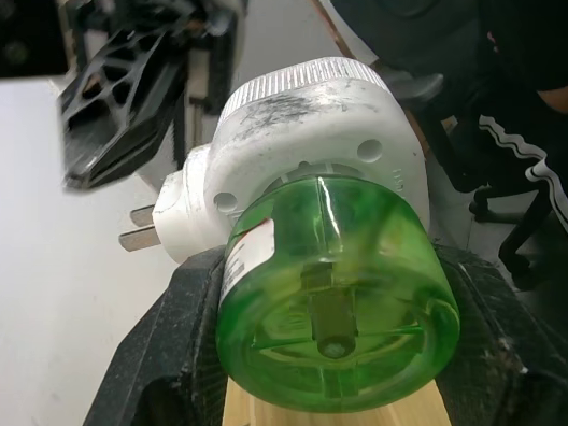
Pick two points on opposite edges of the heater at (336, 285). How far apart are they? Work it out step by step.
Real size ≈ 7.7 cm
Edge pixels: (238, 89), (393, 400)
Apparent size = sqrt((393 - 238)^2 + (400 - 89)^2) = 347 px
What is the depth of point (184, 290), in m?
0.074
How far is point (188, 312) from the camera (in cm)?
6.8
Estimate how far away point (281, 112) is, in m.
0.088
